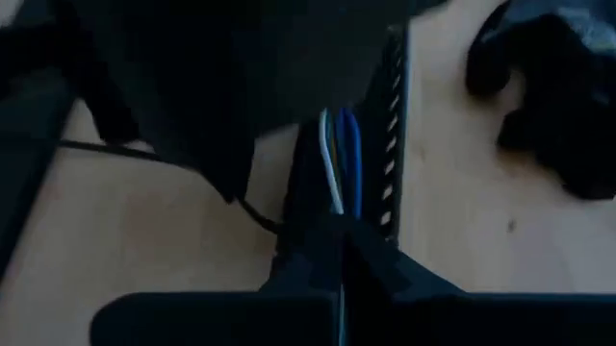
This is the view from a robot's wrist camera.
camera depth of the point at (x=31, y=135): 7.0 inches
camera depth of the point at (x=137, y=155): 7.2 inches
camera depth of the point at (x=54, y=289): 6.1 inches
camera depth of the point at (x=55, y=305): 6.0 inches
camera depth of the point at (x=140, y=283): 6.3 inches
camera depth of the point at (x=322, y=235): 3.4 inches
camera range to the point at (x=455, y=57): 9.2 inches
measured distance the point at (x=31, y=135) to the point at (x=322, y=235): 7.6 inches
